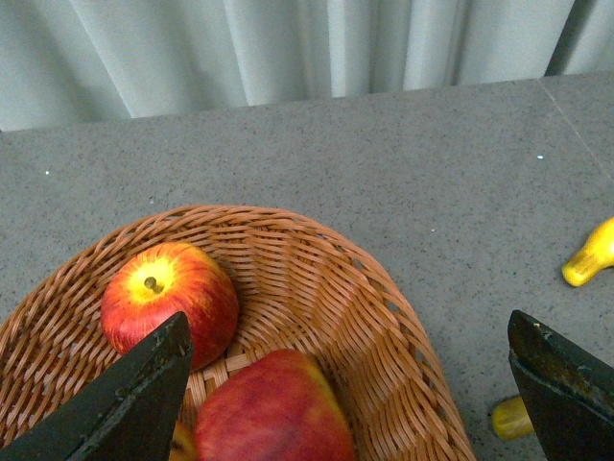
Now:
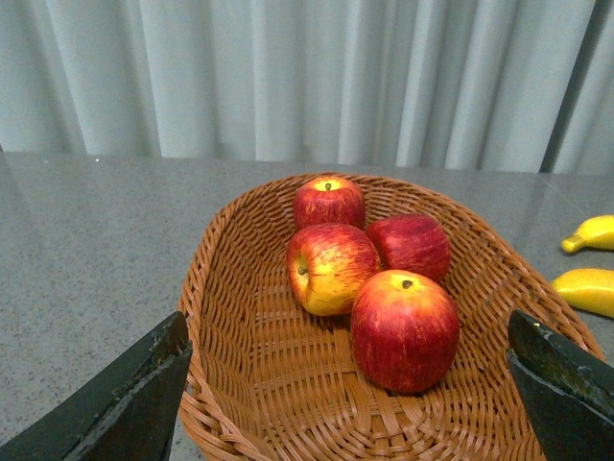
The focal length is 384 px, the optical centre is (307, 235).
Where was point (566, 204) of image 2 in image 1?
[578, 150]
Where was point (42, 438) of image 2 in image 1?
on the gripper
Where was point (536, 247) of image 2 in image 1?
[523, 269]
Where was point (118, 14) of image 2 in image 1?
out of view
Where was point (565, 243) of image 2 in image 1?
[568, 270]
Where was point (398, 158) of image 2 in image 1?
[335, 85]
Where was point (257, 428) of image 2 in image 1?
out of view
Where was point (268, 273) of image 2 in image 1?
hidden
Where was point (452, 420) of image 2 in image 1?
out of view
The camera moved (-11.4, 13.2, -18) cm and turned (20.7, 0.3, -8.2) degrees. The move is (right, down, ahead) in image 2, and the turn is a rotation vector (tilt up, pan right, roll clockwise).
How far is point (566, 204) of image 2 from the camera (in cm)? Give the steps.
In image 1: (578, 150)
Lens distortion: small
With the camera's turn undone = (578, 150) rotated by (-20.7, -0.3, 8.2) degrees = (575, 330)
Shift in y = 330 − 204 = 126 px
Pixels from centre = 330 − 235 = 95 px
Depth = (focal length × move down − pixels from centre × move ahead) ÷ shift = (384 × 13.2 − 95 × (-18)) ÷ 126 = (5068.8 − (-1710)) ÷ 126 = 6778.8 ÷ 126 = 53.8 cm
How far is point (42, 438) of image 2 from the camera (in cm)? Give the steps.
In image 1: it moves with the camera, so can't triangulate
Depth ≈ 5.9 cm
